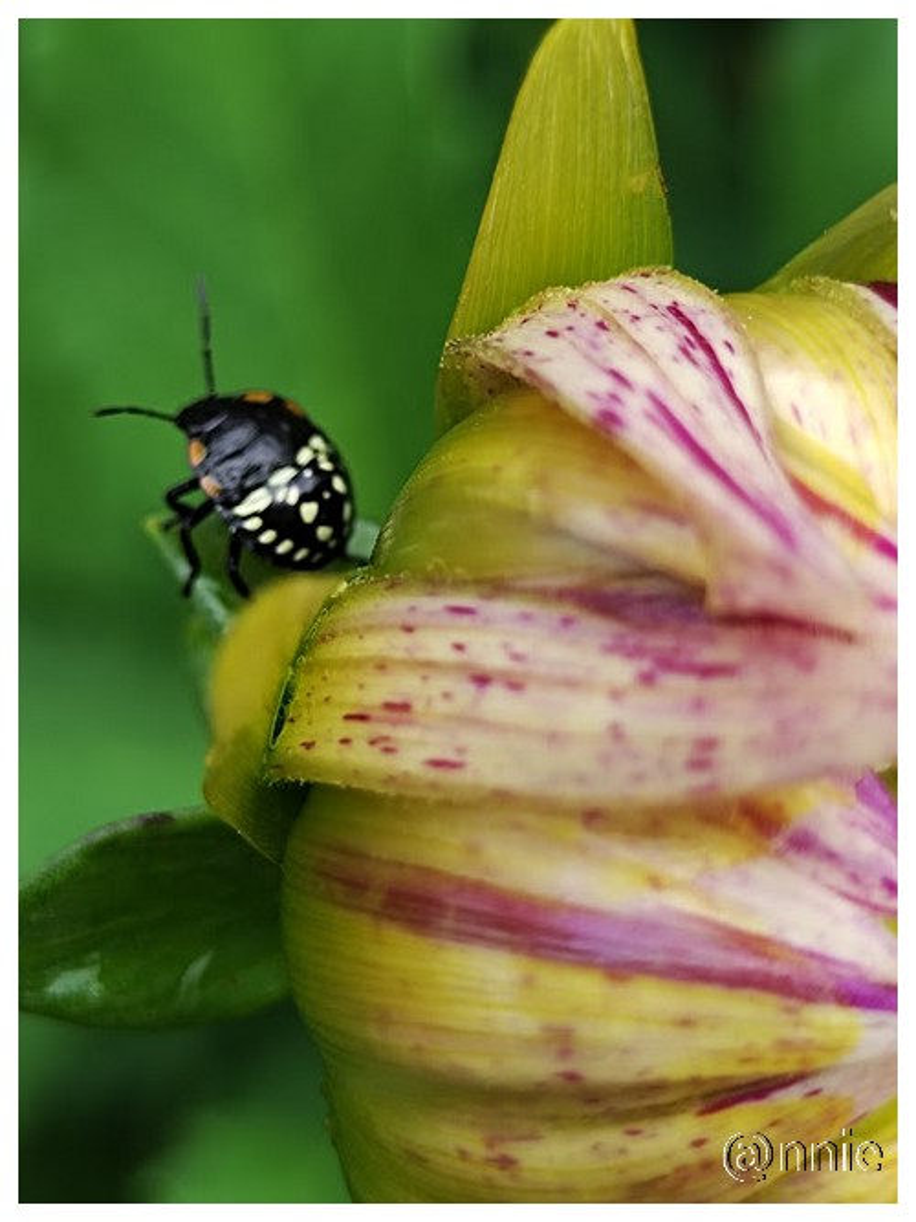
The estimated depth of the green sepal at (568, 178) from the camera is 3.2 inches.
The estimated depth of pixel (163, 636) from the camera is 4.6 inches.
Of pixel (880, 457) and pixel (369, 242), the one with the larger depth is pixel (369, 242).
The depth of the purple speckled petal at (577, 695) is 2.9 inches.
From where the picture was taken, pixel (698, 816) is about 2.9 inches away.
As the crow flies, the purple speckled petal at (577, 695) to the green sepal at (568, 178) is 0.7 inches.
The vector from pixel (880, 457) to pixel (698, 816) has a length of 0.5 inches.
